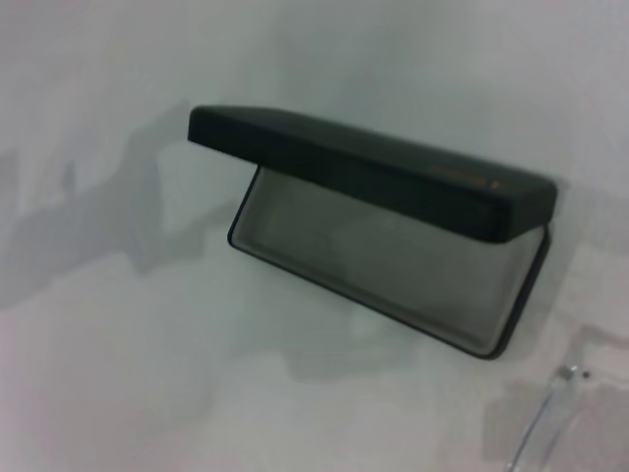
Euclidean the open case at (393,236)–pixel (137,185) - 19 centimetres.
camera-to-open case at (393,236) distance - 30 centimetres.
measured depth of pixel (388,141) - 30 centimetres.
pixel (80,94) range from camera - 46 centimetres.
